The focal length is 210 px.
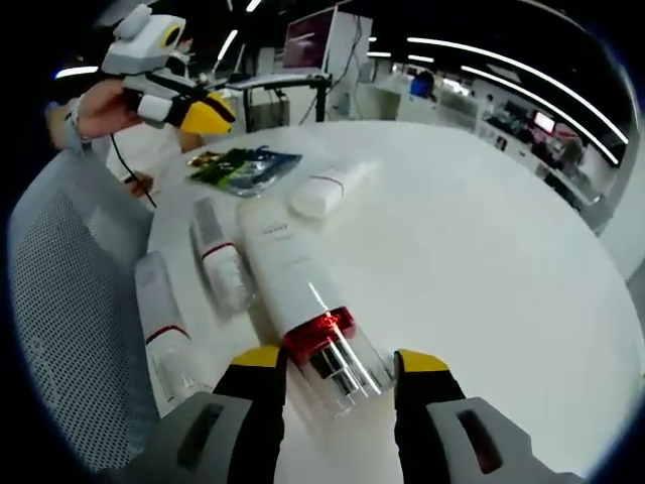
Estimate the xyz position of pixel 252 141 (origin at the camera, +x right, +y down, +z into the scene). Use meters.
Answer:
(-0.168, -0.225, 0.373)

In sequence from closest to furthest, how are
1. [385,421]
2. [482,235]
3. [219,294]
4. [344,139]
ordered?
[385,421] → [219,294] → [482,235] → [344,139]

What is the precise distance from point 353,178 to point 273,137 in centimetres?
27.0

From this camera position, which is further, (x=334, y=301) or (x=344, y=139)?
(x=344, y=139)

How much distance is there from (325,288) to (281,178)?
199mm

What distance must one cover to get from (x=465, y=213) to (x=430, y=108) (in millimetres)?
2648

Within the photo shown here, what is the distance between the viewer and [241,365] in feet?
0.26

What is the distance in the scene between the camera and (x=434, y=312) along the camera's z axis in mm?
146

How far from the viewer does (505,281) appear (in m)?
0.17

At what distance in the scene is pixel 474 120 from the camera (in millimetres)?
1273

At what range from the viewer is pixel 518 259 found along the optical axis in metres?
0.19

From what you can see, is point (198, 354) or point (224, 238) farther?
point (224, 238)

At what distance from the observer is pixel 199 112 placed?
0.429 feet

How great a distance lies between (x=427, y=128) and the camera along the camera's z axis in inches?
23.78

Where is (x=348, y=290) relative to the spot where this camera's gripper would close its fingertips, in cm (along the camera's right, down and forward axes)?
(-0.1, -2.6, 2.8)

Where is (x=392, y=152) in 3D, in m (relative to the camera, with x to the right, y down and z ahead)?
(0.110, -0.186, 0.362)

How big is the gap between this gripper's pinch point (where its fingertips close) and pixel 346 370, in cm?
4.2

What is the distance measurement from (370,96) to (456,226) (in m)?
3.49

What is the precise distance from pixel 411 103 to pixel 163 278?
3.06 meters

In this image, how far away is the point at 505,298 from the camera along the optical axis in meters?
0.15

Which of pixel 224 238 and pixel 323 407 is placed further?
pixel 224 238

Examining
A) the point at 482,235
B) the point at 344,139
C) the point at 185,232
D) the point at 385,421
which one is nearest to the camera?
the point at 385,421

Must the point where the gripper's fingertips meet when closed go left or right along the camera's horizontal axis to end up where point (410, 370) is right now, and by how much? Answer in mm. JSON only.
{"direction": "right", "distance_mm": 22}

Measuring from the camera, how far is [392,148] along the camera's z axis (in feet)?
1.25

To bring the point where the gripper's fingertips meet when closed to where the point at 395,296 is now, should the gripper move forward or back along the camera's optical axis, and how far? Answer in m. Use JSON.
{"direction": "forward", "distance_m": 0.027}

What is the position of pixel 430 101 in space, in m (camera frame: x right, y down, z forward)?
(1.197, -1.862, 1.968)

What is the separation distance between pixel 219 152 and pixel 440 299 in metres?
0.42
